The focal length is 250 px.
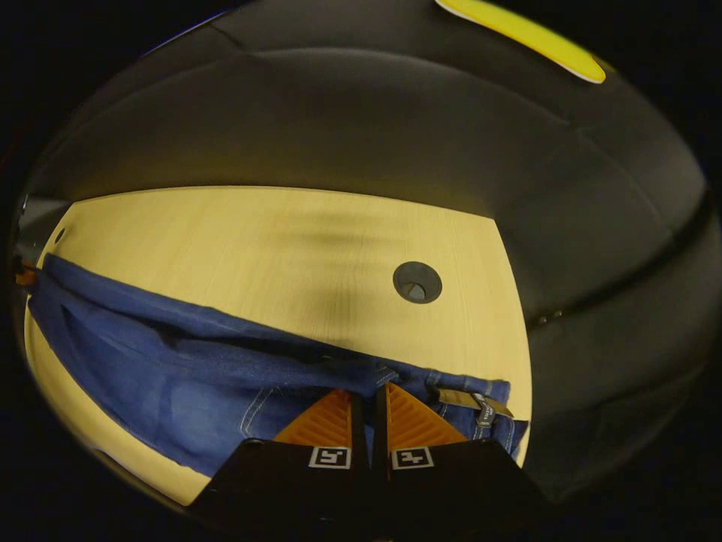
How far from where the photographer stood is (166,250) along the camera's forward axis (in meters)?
0.248

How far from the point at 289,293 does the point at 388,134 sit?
0.745 feet

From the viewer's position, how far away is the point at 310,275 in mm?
256

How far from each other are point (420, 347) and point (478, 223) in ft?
0.808

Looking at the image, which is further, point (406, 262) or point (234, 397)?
point (406, 262)

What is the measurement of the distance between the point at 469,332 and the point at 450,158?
0.769ft

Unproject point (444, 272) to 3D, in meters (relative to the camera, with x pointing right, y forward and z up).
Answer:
(0.101, 0.281, -0.001)

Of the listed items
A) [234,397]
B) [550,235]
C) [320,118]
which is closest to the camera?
[234,397]

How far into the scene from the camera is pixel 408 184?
1.013ft

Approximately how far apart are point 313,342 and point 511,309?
242 millimetres

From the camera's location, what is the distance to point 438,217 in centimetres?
33.9

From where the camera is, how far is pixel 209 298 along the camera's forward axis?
0.734 feet

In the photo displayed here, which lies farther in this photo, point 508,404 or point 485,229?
point 485,229

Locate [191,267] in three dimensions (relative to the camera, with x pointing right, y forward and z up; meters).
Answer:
(-0.206, 0.240, 0.006)

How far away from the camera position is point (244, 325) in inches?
8.01

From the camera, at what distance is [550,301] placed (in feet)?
1.197

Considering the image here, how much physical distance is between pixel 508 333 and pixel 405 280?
0.486 feet

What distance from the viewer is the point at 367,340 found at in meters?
0.222

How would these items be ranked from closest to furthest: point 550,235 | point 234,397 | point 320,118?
point 234,397
point 320,118
point 550,235

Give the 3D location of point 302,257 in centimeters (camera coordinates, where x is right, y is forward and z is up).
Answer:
(-6.6, 26.8, 1.7)

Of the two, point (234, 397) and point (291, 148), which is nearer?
point (234, 397)

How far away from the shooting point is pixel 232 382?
0.504 ft

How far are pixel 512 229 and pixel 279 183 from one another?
1.239ft
